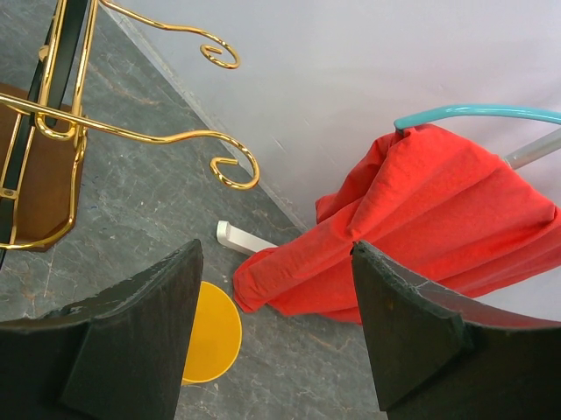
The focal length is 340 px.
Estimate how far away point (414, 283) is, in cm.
9.5
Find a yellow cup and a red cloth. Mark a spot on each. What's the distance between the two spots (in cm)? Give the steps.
Yellow cup: pixel (215, 343), depth ≈ 32.3 cm
Red cloth: pixel (436, 201), depth ≈ 34.7 cm
Offset across the image ≈ 25.9 cm
Depth offset = 34.7 − 32.3 = 2.4 cm
Total distance = √(offset across the image² + depth offset²) = √(25.9² + 2.4²) = 26.0 cm
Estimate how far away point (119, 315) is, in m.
0.072
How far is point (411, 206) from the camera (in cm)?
34.7
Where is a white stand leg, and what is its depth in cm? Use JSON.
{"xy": [230, 236], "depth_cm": 54.2}
